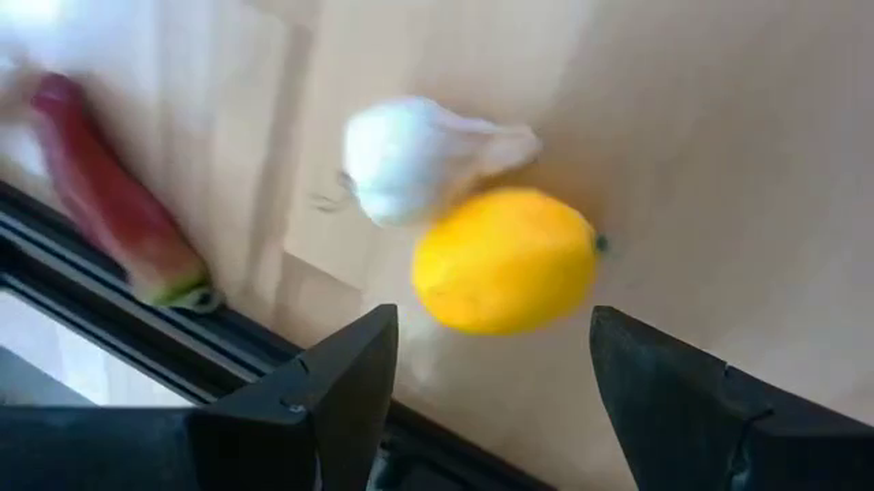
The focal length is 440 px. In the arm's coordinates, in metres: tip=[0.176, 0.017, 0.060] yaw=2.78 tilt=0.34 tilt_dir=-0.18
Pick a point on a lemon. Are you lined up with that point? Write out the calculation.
Lemon: at (505, 262)
Going straight down, the gripper lands at: (508, 270)
Error right in the picture ≈ -0.002 m
Error up in the picture ≈ 0.002 m
Picture right, in the arm's axes = (cos(yaw), sin(yaw)) = (cos(2.78), sin(2.78)) = (-0.935, 0.354)
Picture up, in the arm's axes = (-sin(yaw), cos(yaw)) = (-0.354, -0.935)
Move = error right * picture right + error up * picture up = -0.002 * (-0.935, 0.354) + 0.002 * (-0.354, -0.935) = (0.001, -0.003) m
Target = tip + move = (0.176, 0.017) + (0.001, -0.003) = (0.177, 0.014) m
Distance to move = sqrt(0.001^2 + (-0.003)^2) = 0.003 m
Lined up (within 0.02 m)? 0.003 < 0.02, so yes
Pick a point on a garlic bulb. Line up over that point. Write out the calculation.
Garlic bulb: at (409, 156)
Going straight down, the gripper lands at: (508, 270)
Error right in the picture ≈ -0.035 m
Error up in the picture ≈ 0.032 m
Picture right, in the arm's axes = (cos(yaw), sin(yaw)) = (cos(2.78), sin(2.78)) = (-0.935, 0.354)
Picture up, in the arm's axes = (-sin(yaw), cos(yaw)) = (-0.354, -0.935)
Move = error right * picture right + error up * picture up = -0.035 * (-0.935, 0.354) + 0.032 * (-0.354, -0.935) = (0.021, -0.042) m
Target = tip + move = (0.176, 0.017) + (0.021, -0.042) = (0.197, -0.025) m
Distance to move = sqrt(0.021^2 + (-0.042)^2) = 0.047 m
Already lined up (within 0.02 m)? 0.047 >= 0.02, so no
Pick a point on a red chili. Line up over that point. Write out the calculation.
Red chili: at (111, 191)
Going straight down, the gripper lands at: (508, 270)
Error right in the picture ≈ -0.212 m
Error up in the picture ≈ -0.001 m
Picture right, in the arm's axes = (cos(yaw), sin(yaw)) = (cos(2.78), sin(2.78)) = (-0.935, 0.354)
Picture up, in the arm's axes = (-sin(yaw), cos(yaw)) = (-0.354, -0.935)
Move = error right * picture right + error up * picture up = -0.212 * (-0.935, 0.354) + (-0.001) * (-0.354, -0.935) = (0.199, -0.074) m
Target = tip + move = (0.176, 0.017) + (0.199, -0.074) = (0.375, -0.057) m
Distance to move = sqrt(0.199^2 + (-0.074)^2) = 0.212 m
Already lined up (within 0.02 m)? 0.212 >= 0.02, so no
